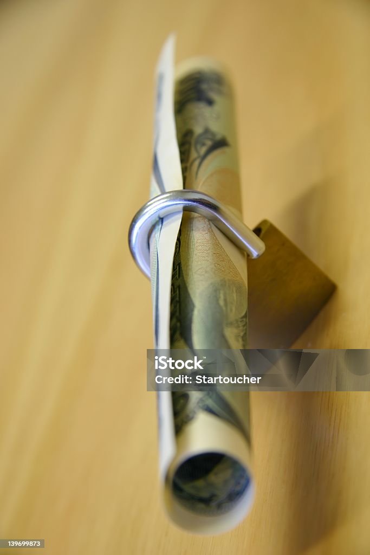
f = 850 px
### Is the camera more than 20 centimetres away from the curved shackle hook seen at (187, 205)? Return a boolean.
False

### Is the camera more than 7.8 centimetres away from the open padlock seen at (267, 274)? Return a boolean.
True

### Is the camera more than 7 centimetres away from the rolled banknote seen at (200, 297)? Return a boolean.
True

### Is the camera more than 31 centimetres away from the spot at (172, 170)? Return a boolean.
False

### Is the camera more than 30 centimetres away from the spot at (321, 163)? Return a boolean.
False

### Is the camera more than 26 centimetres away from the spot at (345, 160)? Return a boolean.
False

